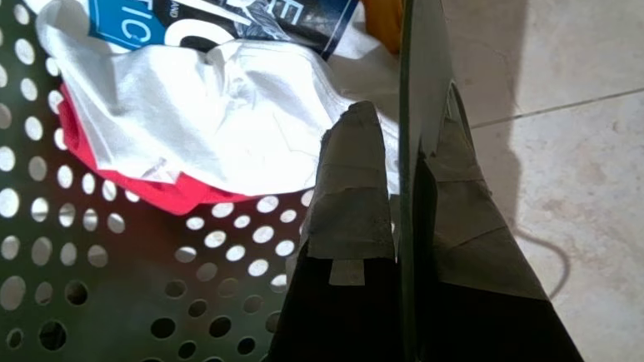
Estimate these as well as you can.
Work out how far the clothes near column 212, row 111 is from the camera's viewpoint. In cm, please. 33.5 centimetres
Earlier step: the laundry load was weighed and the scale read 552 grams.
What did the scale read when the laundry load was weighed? The scale read 552 grams.
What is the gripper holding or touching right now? The rim of the basket
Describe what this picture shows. Two taped gripper fingers straddle the edge of a basket with round holes that holds white and red clothes, with a light tiled floor beside it.
